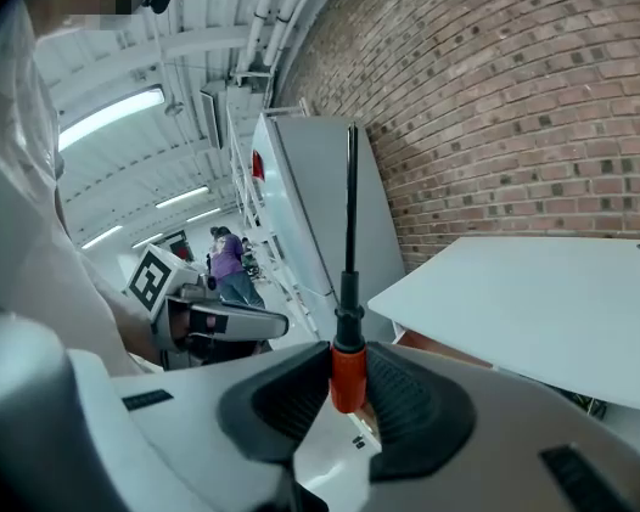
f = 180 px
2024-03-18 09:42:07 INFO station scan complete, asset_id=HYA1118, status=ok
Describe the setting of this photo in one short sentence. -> It is an indoor, workshop-like space with a brick wall and a white ceiling with strip lights.
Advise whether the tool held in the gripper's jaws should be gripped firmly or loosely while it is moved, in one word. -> Firmly
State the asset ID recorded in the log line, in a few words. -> Asset ID HYA1118
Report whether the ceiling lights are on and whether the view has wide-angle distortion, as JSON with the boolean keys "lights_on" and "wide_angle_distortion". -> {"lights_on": true, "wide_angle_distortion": true}
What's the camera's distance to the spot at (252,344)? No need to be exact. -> 22 centimetres
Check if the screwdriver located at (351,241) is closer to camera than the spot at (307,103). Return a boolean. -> true
